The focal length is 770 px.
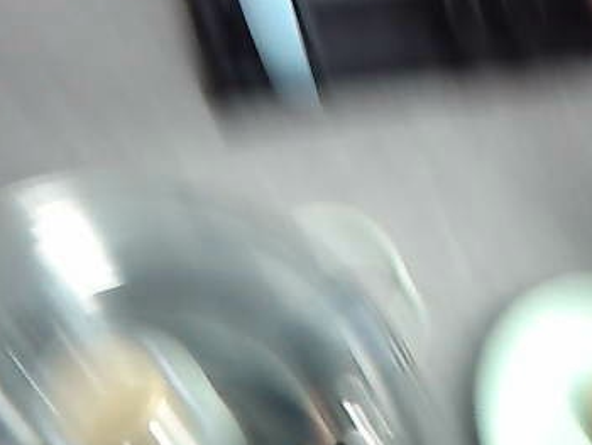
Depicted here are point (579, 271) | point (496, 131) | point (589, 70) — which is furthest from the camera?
point (589, 70)

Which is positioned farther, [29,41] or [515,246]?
[29,41]

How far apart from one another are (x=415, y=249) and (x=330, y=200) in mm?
72

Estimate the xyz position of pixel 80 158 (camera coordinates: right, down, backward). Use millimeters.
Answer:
(-158, -47, -579)

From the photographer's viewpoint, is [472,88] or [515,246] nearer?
[515,246]

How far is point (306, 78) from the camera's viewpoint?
0.526 m

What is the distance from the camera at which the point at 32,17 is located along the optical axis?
2.149ft

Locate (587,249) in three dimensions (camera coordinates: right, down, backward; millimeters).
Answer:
(213, 20, -552)

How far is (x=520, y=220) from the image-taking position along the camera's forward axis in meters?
0.564

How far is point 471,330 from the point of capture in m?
0.510

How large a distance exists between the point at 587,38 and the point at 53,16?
0.440 m

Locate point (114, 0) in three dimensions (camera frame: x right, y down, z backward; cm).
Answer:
(-15.2, -18.5, -67.1)

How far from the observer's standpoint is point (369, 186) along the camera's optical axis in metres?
0.574

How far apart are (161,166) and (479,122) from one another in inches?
9.89

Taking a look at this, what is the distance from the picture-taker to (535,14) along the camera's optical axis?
63.5 cm

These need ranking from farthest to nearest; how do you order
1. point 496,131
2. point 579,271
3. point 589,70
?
point 589,70, point 496,131, point 579,271

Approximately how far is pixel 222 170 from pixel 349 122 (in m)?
0.109

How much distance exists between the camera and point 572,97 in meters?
0.635

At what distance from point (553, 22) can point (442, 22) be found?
92mm

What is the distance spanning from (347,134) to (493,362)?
21.2cm

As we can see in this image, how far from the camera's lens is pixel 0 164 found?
57.1 centimetres

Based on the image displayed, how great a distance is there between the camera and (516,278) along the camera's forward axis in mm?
535
